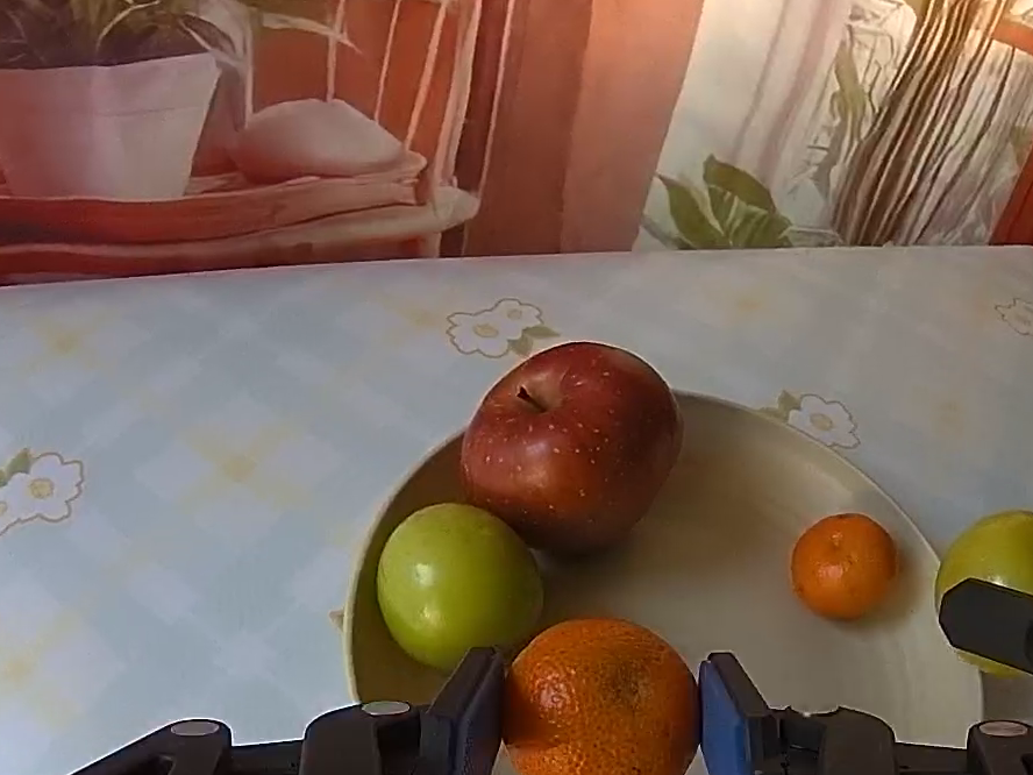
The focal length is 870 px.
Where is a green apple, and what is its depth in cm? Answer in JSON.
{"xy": [457, 585], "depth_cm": 22.5}
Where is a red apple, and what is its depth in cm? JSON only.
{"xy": [574, 446], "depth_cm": 24.5}
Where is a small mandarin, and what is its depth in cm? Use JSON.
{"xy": [843, 564], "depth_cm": 26.8}
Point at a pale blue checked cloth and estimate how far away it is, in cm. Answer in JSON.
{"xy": [33, 492], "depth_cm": 26.0}
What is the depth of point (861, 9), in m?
0.449
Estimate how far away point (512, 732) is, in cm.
13.9
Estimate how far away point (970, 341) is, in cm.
42.5
